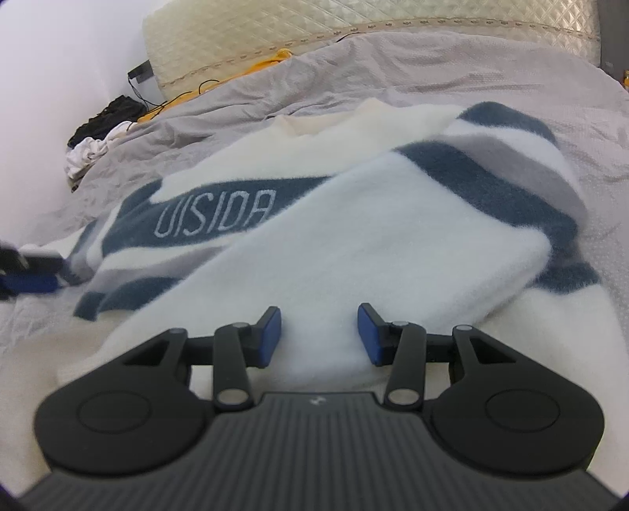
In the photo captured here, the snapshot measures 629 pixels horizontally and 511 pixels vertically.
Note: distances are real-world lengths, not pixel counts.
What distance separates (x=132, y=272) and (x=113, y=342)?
91 mm

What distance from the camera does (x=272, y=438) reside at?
0.145ft

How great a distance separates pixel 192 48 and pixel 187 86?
0.160m

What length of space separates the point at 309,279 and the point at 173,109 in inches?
29.50

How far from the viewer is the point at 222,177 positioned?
0.326 m

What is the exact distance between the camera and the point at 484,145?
0.627 ft

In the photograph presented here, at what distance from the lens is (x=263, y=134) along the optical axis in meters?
0.416

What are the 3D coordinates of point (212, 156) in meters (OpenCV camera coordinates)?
(-0.164, -0.130, 0.405)

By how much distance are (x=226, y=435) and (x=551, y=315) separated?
0.149 meters

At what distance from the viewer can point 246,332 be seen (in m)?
0.096

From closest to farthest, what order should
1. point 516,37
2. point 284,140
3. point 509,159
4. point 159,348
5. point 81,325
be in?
point 159,348 < point 509,159 < point 81,325 < point 284,140 < point 516,37

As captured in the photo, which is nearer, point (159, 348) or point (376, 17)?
point (159, 348)

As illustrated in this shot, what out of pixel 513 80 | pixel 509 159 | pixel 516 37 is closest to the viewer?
pixel 509 159

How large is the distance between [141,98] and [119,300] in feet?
4.522

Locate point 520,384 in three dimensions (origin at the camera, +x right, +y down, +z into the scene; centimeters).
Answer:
(4.8, 3.4, 5.2)

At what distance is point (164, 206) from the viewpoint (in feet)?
1.009

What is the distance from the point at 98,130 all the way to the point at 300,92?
1.039 m

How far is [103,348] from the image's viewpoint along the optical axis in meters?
0.160

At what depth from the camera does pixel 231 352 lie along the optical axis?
0.250 feet

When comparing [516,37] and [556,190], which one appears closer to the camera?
[556,190]

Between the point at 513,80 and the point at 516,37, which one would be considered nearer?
the point at 513,80

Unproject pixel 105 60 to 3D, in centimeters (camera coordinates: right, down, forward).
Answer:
(-113.4, -96.1, 98.1)

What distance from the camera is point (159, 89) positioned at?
1.076 m
